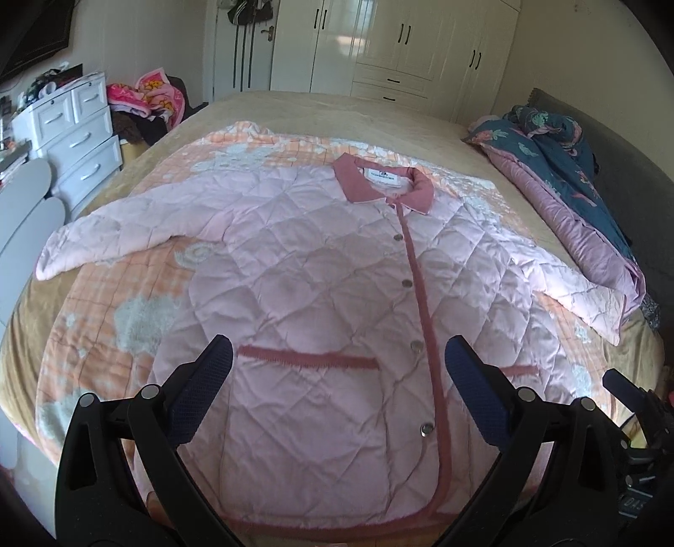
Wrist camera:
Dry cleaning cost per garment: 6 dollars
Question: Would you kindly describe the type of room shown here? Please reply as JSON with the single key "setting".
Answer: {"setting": "bedroom"}

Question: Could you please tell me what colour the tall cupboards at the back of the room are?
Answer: The tall cupboards at the back are white.

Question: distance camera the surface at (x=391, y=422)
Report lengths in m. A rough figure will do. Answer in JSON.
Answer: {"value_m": 0.21}

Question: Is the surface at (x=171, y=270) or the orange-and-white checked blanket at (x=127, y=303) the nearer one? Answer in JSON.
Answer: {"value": "orange-and-white checked blanket at (x=127, y=303)"}

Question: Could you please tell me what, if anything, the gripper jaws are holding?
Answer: Nothing, they appear empty

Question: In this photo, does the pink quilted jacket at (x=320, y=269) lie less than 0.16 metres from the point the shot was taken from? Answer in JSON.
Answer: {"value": false}

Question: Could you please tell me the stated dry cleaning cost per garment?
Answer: The stated dry cleaning cost is 6 dollars per garment.

